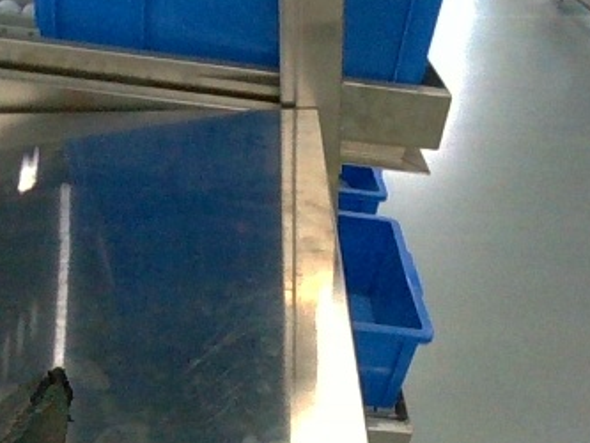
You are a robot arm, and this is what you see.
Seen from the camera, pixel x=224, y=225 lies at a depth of 55 cm.
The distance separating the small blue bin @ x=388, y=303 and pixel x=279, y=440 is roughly 93 cm.
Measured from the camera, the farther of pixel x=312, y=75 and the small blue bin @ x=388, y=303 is the small blue bin @ x=388, y=303.
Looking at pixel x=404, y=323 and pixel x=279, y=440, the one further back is pixel x=404, y=323.
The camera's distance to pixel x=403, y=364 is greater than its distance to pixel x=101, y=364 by 70 cm.
